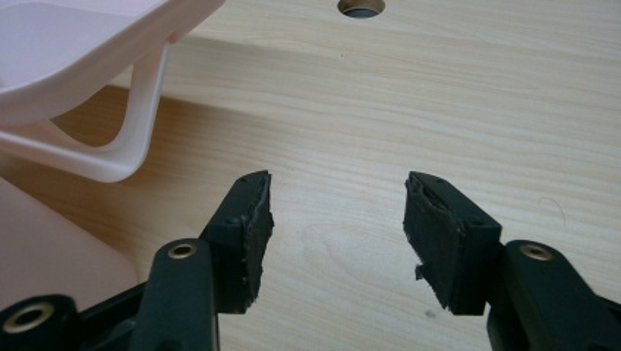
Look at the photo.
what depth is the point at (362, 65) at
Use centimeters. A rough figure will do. 28
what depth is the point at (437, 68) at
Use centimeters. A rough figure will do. 27
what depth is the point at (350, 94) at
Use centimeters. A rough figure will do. 26
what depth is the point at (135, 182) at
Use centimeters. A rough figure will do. 23
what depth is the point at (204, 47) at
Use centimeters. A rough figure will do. 31
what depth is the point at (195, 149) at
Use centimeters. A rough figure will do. 24
